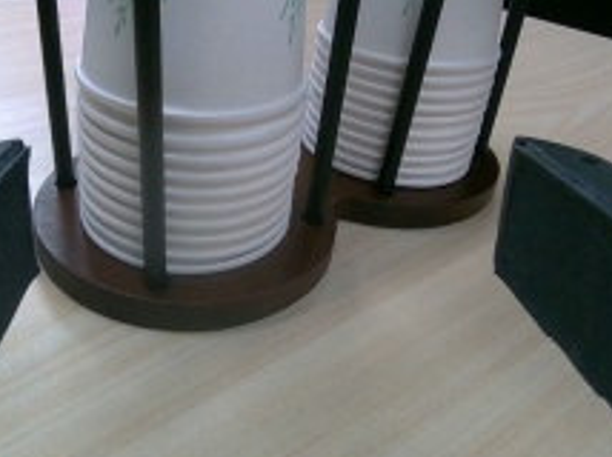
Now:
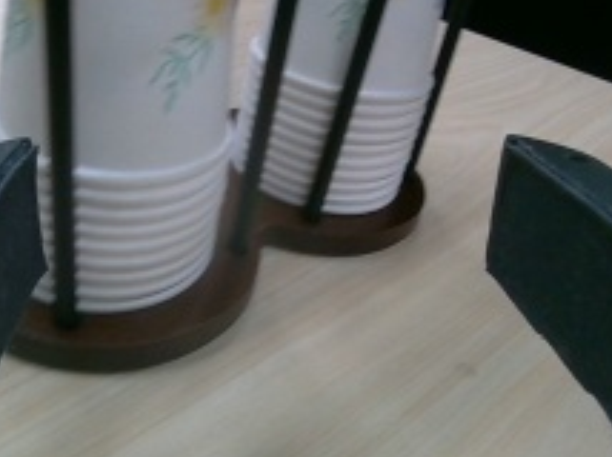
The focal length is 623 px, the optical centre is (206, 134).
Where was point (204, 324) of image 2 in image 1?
[286, 285]
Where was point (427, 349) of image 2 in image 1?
[509, 312]
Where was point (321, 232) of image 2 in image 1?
[395, 204]
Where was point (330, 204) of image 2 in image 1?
[402, 177]
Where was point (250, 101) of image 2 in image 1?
[319, 81]
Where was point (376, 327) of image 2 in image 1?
[455, 292]
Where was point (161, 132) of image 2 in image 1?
[240, 97]
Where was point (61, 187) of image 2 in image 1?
[150, 148]
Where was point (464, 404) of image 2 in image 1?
[550, 362]
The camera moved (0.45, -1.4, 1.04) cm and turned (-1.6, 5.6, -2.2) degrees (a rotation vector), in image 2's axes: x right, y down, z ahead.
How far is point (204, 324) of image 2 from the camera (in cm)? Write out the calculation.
Same point in image 1: (286, 285)
Lens distortion: small
With the camera's turn undone = (286, 285) rotated by (1.6, -5.6, 2.2) degrees = (219, 267)
Shift in y = 267 − 324 = -57 px
Pixels from centre = 267 − 134 = 133 px
Depth = (focal length × move down − pixels from centre × move ahead) ÷ shift = (623 × (-1.4) − 133 × 1.04) ÷ (-57) = (-872.2 − 138.32) ÷ (-57) = -1010.52 ÷ (-57) = 17.7 cm
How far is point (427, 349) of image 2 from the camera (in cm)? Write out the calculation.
Same point in image 1: (509, 312)
Lens distortion: small
With the camera's turn undone = (509, 312) rotated by (1.6, -5.6, 2.2) degrees = (429, 296)
Shift in y = 296 − 349 = -53 px
Pixels from centre = 296 − 134 = 162 px
Depth = (focal length × move down − pixels from centre × move ahead) ÷ shift = (623 × (-1.4) − 162 × 1.04) ÷ (-53) = (-872.2 − 168.48) ÷ (-53) = -1040.68 ÷ (-53) = 19.6 cm
